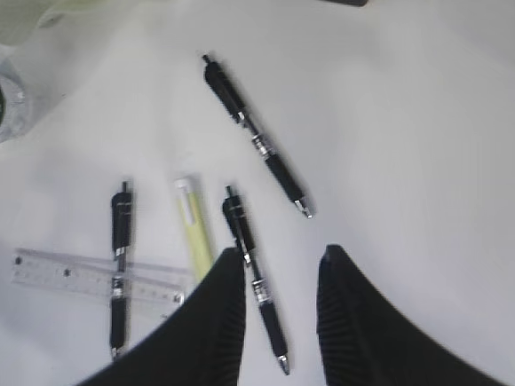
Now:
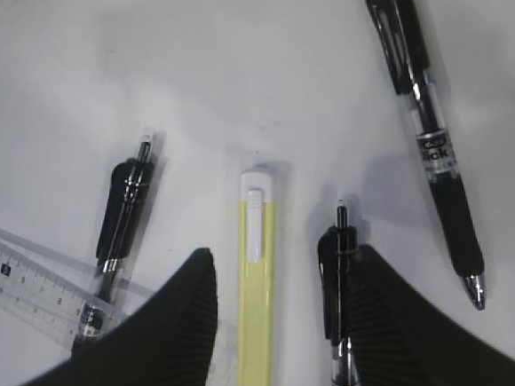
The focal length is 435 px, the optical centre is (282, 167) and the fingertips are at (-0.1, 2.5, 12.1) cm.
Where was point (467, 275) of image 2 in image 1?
[294, 201]
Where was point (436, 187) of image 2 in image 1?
[267, 161]
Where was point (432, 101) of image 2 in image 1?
[252, 121]
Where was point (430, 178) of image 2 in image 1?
[263, 158]
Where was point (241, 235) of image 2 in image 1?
[180, 212]
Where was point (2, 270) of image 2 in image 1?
[65, 273]
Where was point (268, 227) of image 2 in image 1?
[192, 205]
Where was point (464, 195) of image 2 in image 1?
[281, 161]
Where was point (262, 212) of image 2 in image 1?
[187, 199]
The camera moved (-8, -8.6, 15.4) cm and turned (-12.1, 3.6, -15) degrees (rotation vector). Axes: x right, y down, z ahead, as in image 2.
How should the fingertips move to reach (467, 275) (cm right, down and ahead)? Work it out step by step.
Same point in image 1: (294, 201)
Lens distortion: small
With the camera's turn undone = (294, 201) rotated by (12.1, -3.6, 15) degrees = (270, 108)
Disparity in x = 270 − 467 = -197 px
Pixels from centre = 270 − 282 = -12 px
Depth = (focal length × move right − pixels from centre × move ahead) ÷ disparity = (435 × (-8) − (-12) × 15.4) ÷ (-197) = (-3480 − (-184.8)) ÷ (-197) = -3295.2 ÷ (-197) = 16.7 cm
Right of the camera = (x − centre x) × depth ÷ focal length = (467 − 282) × 16.7 ÷ 435 = 7.1 cm
Down from the camera = (y − centre y) × depth ÷ focal length = (275 − 167) × 16.7 ÷ 435 = 4.1 cm
From the fingertips = (right, down, depth) − fingertips = (7.1, 4.1, 16.7) − (-0.1, 2.5, 12.1) = (7.2, 1.6, 4.6) cm
Between the fingers? no
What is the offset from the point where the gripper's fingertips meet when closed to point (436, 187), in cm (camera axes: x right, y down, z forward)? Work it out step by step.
Same point in image 1: (267, 161)
Lens distortion: small
With the camera's turn undone = (267, 161) rotated by (12.1, -3.6, 15) degrees = (253, 61)
Disparity in x = 253 − 436 = -183 px
Pixels from centre = 253 − 282 = -29 px
Depth = (focal length × move right − pixels from centre × move ahead) ÷ disparity = (435 × (-8) − (-29) × 15.4) ÷ (-183) = (-3480 − (-446.6)) ÷ (-183) = -3033.4 ÷ (-183) = 16.6 cm
Right of the camera = (x − centre x) × depth ÷ focal length = (436 − 282) × 16.6 ÷ 435 = 5.9 cm
Down from the camera = (y − centre y) × depth ÷ focal length = (187 − 167) × 16.6 ÷ 435 = 0.8 cm
From the fingertips = (right, down, depth) − fingertips = (5.9, 0.8, 16.6) − (-0.1, 2.5, 12.1) = (6.0, -1.7, 4.5) cm
Between the fingers? no
